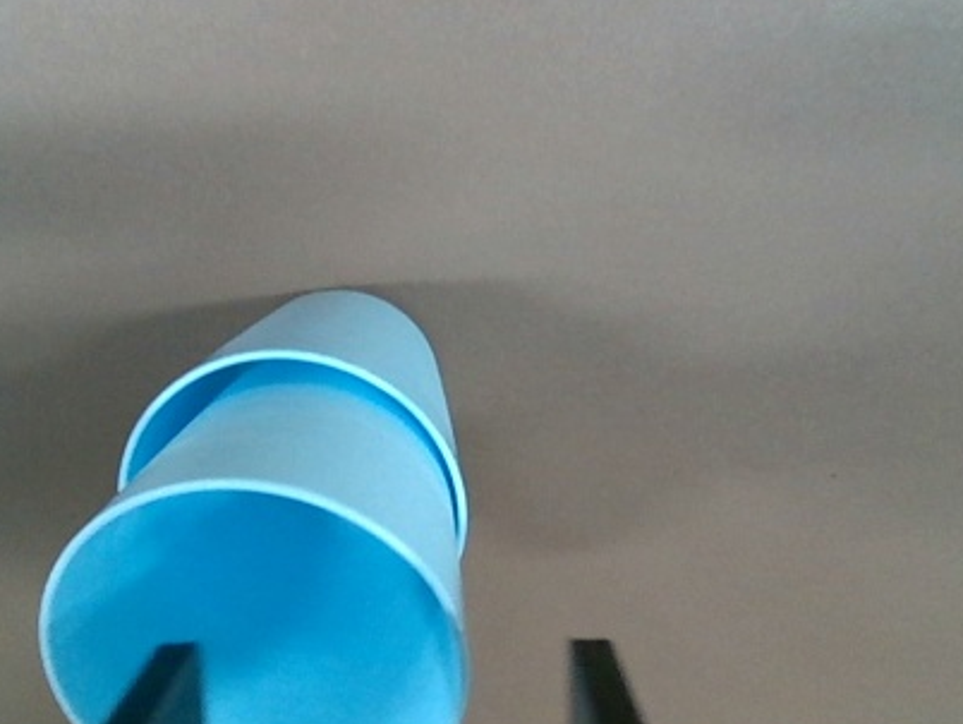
Q1. from the fingertips, is the sky-blue cup at [281, 531] under 10cm away
Return a boolean.
A1. true

